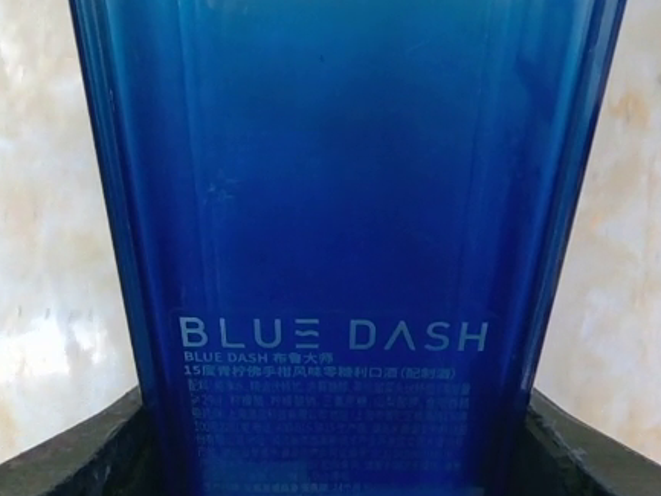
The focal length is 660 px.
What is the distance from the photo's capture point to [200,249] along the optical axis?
0.279 feet

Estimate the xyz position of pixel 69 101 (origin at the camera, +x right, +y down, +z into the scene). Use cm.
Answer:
(-6.9, -3.9, 18.0)

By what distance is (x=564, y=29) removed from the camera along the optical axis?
0.242 ft

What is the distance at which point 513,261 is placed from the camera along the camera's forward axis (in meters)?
0.086

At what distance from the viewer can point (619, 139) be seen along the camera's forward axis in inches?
8.36

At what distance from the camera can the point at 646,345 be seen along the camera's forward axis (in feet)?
0.754

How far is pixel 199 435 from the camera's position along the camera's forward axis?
0.324 feet

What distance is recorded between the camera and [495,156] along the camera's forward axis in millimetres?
80

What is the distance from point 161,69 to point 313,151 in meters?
0.019

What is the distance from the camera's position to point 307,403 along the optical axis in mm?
95

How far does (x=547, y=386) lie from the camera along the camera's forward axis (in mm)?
225

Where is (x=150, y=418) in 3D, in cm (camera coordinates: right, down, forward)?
(-2.8, 2.7, 10.4)

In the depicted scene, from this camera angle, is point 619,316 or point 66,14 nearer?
point 66,14

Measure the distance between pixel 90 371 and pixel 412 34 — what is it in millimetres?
156

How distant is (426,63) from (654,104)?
0.169m

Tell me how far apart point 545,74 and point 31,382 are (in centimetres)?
17.1

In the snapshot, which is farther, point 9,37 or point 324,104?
point 9,37

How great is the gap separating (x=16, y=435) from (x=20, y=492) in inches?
5.28

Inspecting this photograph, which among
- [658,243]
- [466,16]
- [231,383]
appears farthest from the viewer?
[658,243]

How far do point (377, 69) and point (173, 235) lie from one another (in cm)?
3.3

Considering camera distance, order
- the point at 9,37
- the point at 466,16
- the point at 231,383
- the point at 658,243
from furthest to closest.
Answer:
the point at 658,243, the point at 9,37, the point at 231,383, the point at 466,16

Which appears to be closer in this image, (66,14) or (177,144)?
(177,144)

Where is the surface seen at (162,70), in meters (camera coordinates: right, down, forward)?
(-0.019, -0.020, 0.075)
